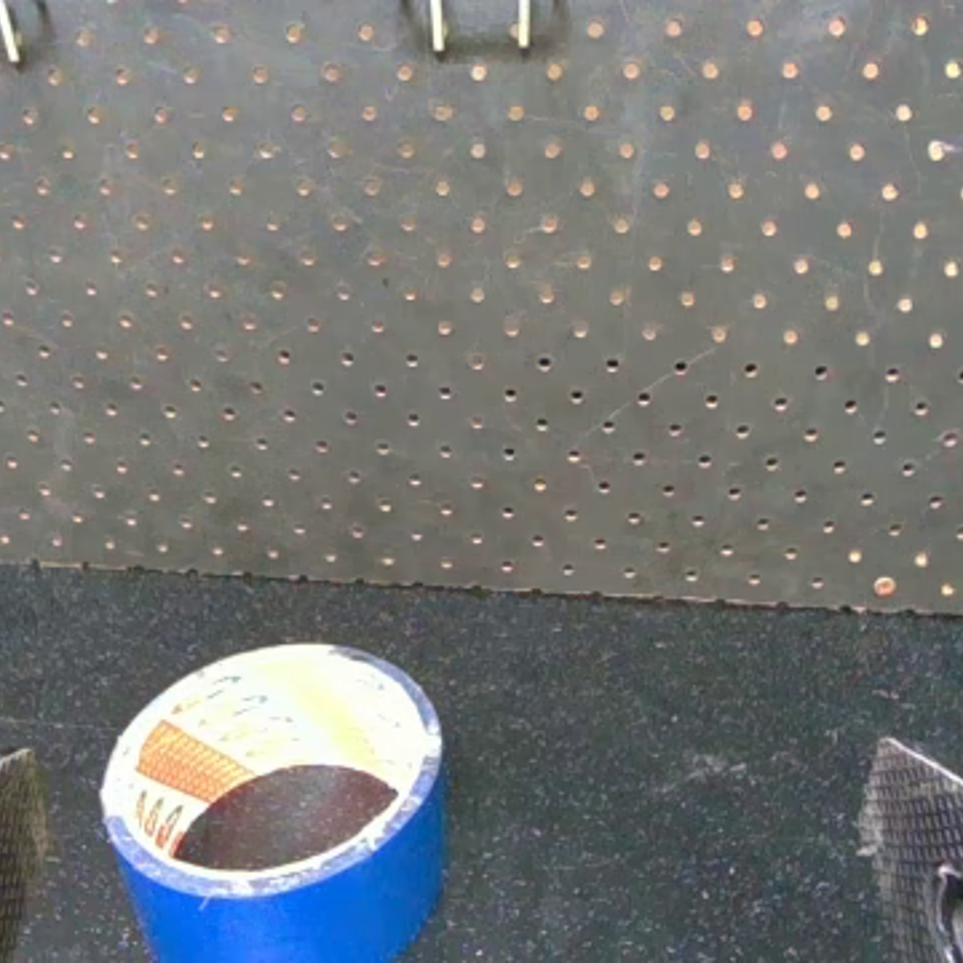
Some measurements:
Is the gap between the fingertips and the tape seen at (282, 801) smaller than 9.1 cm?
no
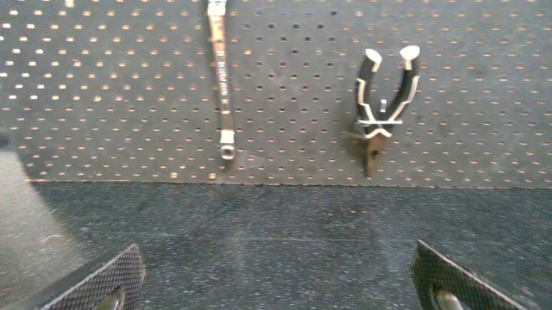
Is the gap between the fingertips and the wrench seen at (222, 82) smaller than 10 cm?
no
